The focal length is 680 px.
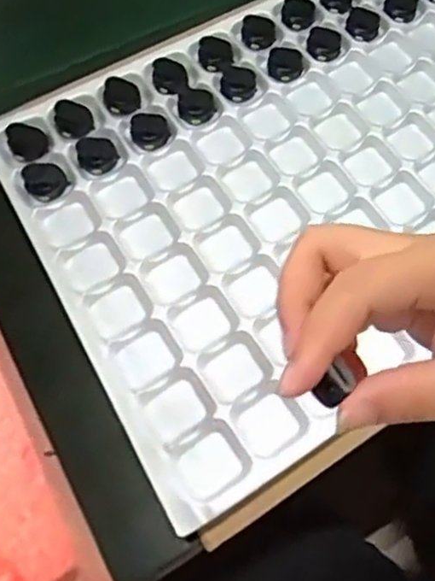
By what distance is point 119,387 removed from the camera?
0.475 m

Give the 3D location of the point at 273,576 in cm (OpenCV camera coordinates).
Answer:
(4.6, 22.0, 57.4)

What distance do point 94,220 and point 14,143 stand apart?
93 millimetres

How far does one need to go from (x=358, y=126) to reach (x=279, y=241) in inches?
5.00

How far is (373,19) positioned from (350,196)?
188 mm

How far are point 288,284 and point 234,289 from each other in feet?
0.779

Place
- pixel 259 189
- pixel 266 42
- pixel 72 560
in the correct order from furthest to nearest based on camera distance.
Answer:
pixel 266 42 → pixel 259 189 → pixel 72 560

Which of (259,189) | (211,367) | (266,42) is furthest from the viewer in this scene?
(266,42)

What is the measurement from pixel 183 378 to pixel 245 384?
0.142ft

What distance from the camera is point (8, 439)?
0.894 feet

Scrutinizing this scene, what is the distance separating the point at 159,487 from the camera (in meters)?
0.448

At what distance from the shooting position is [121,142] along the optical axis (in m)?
0.560

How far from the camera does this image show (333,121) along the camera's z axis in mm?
553

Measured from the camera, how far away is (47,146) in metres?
0.571

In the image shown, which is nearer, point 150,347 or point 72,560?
point 72,560

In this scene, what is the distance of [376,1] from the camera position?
23.94 inches

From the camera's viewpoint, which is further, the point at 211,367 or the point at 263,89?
the point at 263,89

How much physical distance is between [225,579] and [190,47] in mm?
437

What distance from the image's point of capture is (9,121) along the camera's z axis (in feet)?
1.878

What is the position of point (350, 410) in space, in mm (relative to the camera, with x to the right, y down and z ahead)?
(47, 41, 244)

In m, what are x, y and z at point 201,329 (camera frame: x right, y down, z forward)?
(-0.010, 0.026, 0.492)

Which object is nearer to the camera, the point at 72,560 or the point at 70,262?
the point at 72,560

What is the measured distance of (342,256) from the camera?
0.261m
